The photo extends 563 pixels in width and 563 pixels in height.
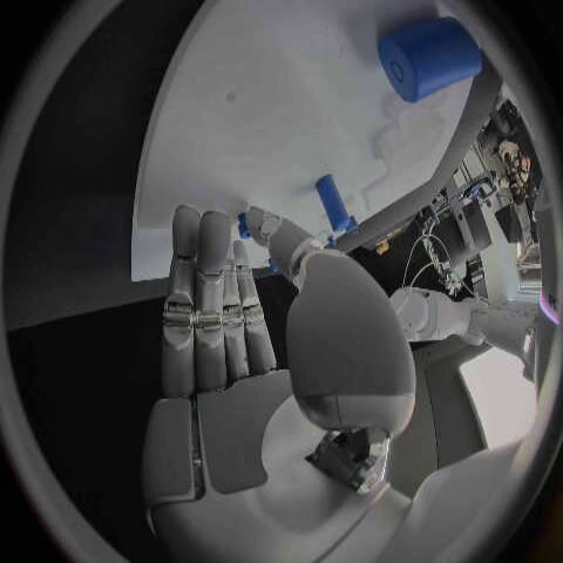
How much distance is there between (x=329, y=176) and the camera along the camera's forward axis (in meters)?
0.113

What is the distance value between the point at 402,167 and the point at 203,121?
23.0 cm

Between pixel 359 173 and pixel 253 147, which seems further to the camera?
pixel 359 173

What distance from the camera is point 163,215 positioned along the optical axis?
8.5cm

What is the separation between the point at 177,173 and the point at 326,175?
0.106 metres

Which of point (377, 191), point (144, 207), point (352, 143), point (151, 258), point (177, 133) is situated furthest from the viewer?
point (377, 191)

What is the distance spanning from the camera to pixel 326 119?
0.069 metres

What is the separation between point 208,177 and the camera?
0.077 metres

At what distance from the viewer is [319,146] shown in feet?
0.285

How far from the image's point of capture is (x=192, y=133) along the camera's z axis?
0.051m

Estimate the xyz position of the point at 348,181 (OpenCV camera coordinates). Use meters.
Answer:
(0.075, -0.084, 0.144)

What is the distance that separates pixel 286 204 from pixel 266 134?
70 millimetres

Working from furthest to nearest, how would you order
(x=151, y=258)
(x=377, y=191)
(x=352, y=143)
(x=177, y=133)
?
(x=377, y=191)
(x=151, y=258)
(x=352, y=143)
(x=177, y=133)

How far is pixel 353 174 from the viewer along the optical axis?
0.134 meters

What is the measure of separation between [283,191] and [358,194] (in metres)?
0.129

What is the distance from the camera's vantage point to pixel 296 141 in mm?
78

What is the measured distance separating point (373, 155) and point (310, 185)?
0.226 ft

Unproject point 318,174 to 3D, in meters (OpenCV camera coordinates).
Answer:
(0.033, -0.069, 0.114)

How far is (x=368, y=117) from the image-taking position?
74 mm

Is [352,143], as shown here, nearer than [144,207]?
No

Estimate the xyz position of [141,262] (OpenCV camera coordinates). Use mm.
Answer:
(-129, -14, 117)

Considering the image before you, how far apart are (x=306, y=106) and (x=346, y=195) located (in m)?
0.136
